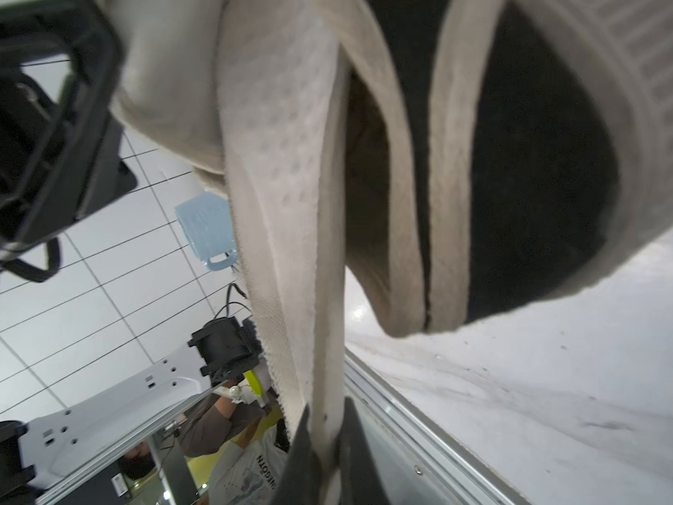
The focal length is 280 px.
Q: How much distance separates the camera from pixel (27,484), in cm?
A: Roughly 26.1 centimeters.
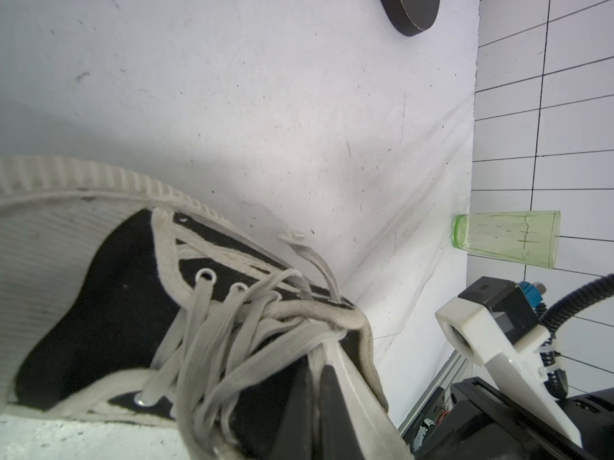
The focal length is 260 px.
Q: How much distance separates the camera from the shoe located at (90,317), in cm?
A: Roughly 10.3 centimeters.
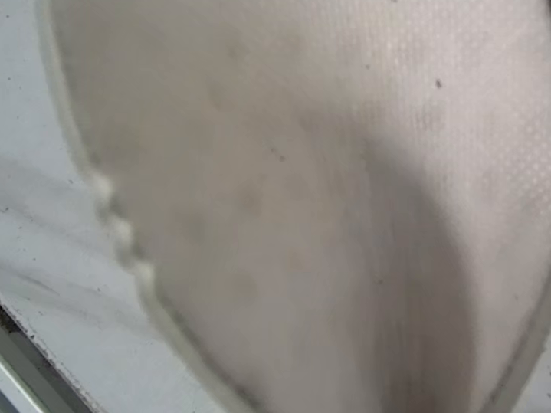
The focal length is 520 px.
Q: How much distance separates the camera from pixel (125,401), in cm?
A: Roughly 23.9 centimeters.
